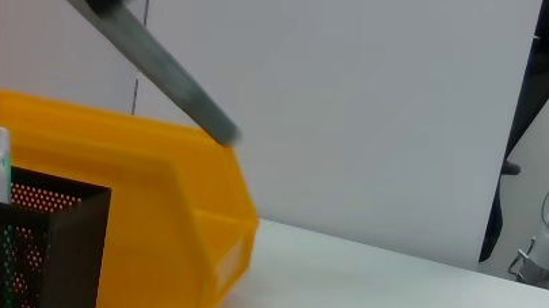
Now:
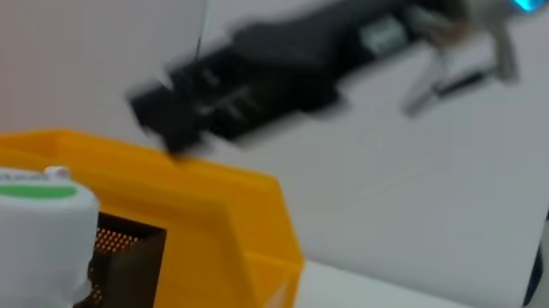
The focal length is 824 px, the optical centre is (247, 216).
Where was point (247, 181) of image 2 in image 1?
[197, 139]
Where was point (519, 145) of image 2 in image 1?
[473, 97]
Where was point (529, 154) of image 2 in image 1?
[482, 105]
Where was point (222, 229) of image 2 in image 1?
[171, 188]
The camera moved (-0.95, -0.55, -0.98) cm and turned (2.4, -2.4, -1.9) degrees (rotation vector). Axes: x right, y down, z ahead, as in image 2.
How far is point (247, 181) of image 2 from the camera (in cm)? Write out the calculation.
Match in image 1: (197, 139)
Lens distortion: small
With the camera's turn undone = (197, 139) rotated by (-2.4, 2.4, 1.9) degrees = (234, 173)
Shift in x = 234 - 247 = -13 px
Pixels from centre = 234 - 247 = -13 px
Depth = (focal length * move right - pixels from centre * move ahead) / shift = (824 * (-0.95) - (-13) * (-0.98)) / (-13) = (-782.8 - 12.74) / (-13) = -795.54 / (-13) = 61.2 cm
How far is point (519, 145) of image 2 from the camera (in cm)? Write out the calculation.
Match in image 1: (473, 97)
Lens distortion: small
With the camera's turn undone = (473, 97) rotated by (-2.4, 2.4, 1.9) degrees = (513, 139)
Shift in x = 513 - 519 = -6 px, too small to triangulate
Estimated depth ≈ 81.1 cm
